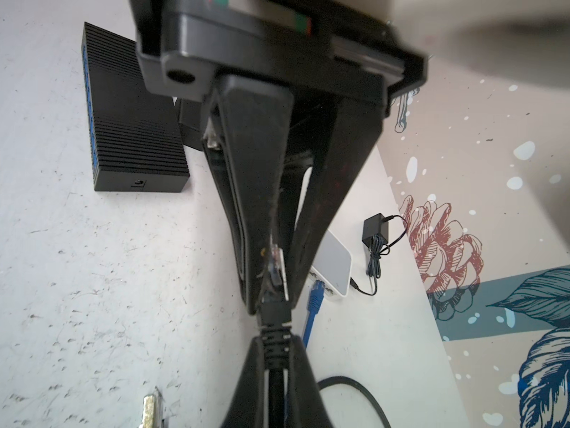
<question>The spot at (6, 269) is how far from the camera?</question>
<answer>Its depth is about 134 mm.</answer>
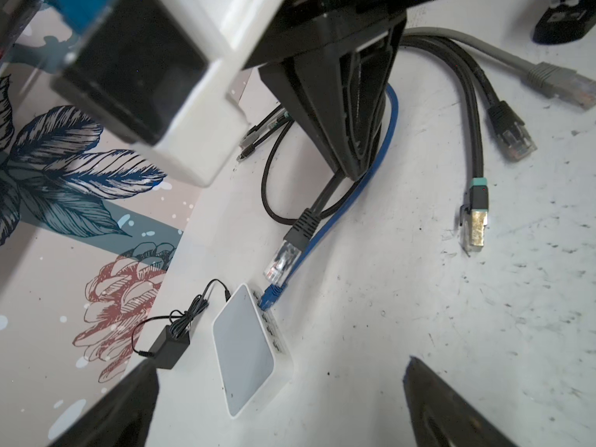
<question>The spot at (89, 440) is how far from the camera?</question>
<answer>Its depth is about 59 mm.</answer>
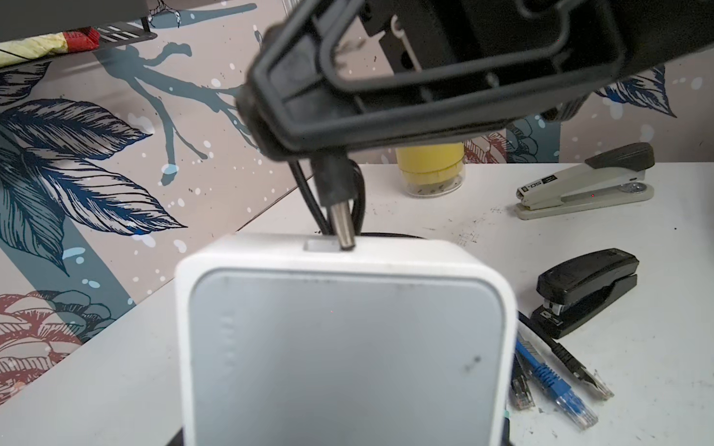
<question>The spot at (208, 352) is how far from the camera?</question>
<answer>Its depth is about 64 mm.</answer>
